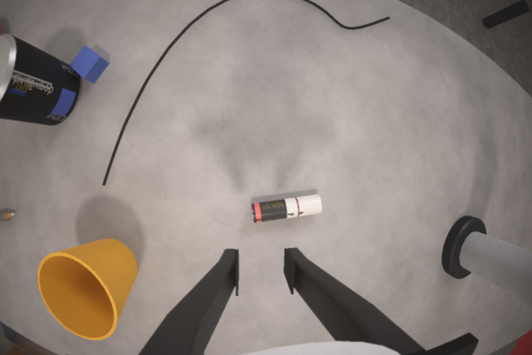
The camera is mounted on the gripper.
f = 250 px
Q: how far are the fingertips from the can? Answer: Close to 23.2 centimetres.
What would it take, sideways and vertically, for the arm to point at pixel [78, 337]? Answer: Go 25.1 centimetres to the left and 17.9 centimetres down.
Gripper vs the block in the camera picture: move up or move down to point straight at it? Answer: Camera frame says up.
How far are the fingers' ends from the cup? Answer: 20.3 centimetres in a straight line.
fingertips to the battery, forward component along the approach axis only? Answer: 7.6 centimetres in the pointing direction.
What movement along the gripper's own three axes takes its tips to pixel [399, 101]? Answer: It needs 16.3 centimetres to the right, 13.3 centimetres up and 9.6 centimetres forward.
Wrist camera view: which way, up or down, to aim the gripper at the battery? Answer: Up, in its own frame.
